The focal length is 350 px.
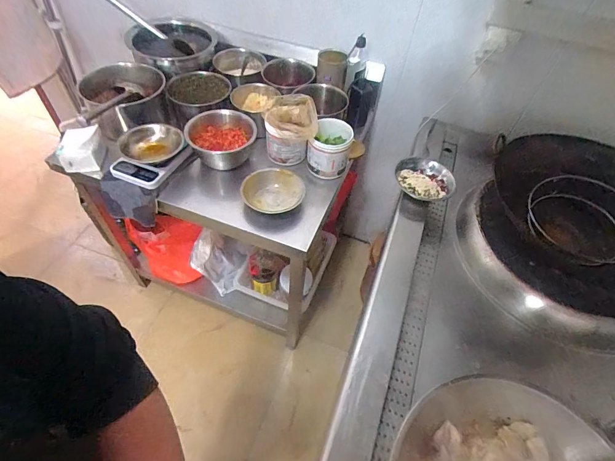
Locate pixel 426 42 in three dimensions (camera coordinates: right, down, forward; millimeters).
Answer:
(377, -598, 1120)

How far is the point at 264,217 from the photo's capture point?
3.110 feet

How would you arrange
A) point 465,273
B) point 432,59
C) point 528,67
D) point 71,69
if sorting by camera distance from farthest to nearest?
point 71,69
point 432,59
point 528,67
point 465,273

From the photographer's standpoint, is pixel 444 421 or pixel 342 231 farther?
pixel 342 231

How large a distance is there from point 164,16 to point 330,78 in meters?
0.63

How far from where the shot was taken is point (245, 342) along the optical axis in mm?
1495

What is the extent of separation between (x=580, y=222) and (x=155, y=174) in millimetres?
1151

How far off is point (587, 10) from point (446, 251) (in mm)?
735

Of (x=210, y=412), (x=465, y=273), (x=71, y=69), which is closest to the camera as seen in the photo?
(x=465, y=273)

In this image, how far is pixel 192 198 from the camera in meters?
1.00

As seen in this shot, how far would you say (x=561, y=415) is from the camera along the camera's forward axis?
616 mm

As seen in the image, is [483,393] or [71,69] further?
[71,69]

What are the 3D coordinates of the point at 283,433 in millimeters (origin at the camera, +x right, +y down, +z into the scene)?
(-89, 760, 1325)

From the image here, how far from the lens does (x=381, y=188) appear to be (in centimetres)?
157.9

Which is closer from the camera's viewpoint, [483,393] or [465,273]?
[483,393]

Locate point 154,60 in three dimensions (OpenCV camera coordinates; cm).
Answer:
(-46.5, -51.5, 107.0)

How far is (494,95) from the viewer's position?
1.11 meters

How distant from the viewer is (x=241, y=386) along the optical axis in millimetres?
1401

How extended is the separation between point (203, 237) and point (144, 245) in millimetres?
381

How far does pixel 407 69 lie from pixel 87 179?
3.461 ft

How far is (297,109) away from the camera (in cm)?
100.8

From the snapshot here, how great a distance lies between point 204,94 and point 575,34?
43.23 inches

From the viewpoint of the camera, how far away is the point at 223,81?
3.661 ft
